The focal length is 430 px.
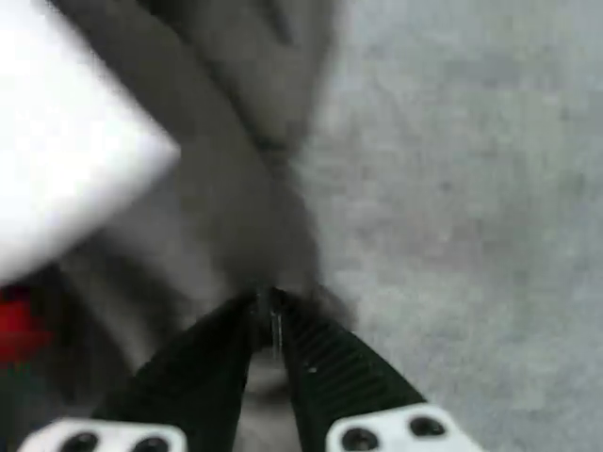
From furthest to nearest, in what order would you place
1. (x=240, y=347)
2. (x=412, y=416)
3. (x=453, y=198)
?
1. (x=453, y=198)
2. (x=240, y=347)
3. (x=412, y=416)

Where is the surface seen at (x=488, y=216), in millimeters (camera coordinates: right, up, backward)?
(57, 1, -125)

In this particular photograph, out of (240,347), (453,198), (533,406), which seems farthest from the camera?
(533,406)

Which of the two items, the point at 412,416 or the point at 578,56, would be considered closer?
the point at 412,416

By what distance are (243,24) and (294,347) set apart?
7.9cm

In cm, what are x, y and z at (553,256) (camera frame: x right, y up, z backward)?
(7.8, -1.1, -12.8)

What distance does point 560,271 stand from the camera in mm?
129

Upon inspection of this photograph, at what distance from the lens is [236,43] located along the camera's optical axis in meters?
0.108

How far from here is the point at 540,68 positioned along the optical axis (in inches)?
4.45

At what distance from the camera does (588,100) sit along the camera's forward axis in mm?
115

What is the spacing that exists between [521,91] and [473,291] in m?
0.059

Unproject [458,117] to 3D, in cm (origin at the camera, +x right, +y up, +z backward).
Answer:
(4.5, 2.8, -11.7)

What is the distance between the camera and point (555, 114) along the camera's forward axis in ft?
0.381

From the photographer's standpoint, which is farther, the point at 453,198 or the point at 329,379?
the point at 453,198

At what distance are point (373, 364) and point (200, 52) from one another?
8.5cm

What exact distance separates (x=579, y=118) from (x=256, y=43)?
3.50 inches

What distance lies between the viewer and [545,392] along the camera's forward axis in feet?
0.468

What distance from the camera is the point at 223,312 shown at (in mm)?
111

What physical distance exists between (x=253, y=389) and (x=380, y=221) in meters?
0.062

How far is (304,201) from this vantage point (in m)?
0.126

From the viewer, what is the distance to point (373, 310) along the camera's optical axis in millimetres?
135

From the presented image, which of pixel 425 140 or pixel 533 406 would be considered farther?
pixel 533 406

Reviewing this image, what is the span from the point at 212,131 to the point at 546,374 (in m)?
0.131
